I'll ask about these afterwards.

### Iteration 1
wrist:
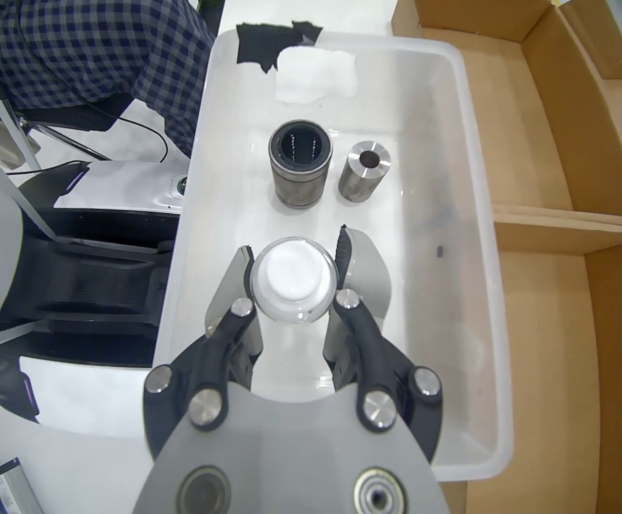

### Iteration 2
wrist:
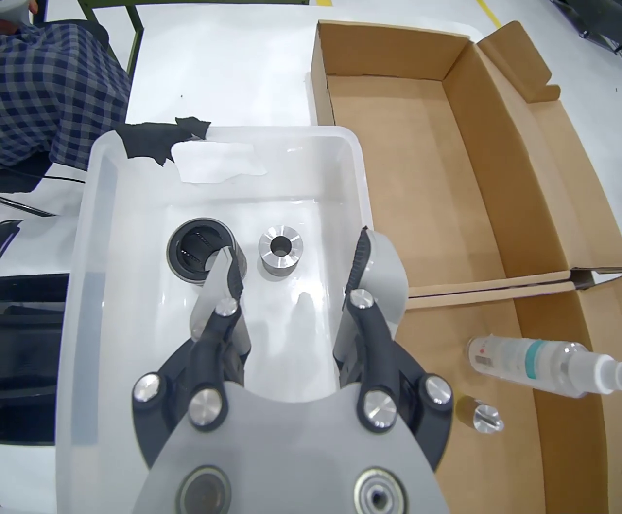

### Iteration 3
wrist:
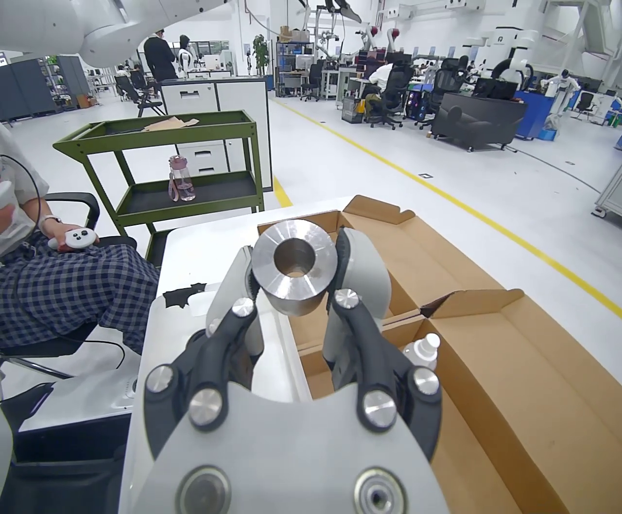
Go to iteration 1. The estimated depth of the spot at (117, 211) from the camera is 19.2 in.
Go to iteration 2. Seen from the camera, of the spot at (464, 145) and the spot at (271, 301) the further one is the spot at (464, 145).
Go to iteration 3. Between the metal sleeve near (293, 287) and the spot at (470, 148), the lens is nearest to the metal sleeve near (293, 287).
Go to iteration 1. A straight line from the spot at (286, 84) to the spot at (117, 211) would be 18.8 in long.
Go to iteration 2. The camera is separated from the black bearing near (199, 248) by 8.0 in.
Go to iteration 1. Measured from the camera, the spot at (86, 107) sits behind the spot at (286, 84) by 8.1 in.
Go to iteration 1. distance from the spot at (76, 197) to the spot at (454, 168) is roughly 27.4 in
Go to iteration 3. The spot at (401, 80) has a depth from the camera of 147.3 in.
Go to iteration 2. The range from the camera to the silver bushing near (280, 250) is 8.4 in.
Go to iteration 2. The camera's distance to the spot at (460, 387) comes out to 9.0 in.
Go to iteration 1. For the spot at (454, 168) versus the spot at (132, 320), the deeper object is the spot at (132, 320).
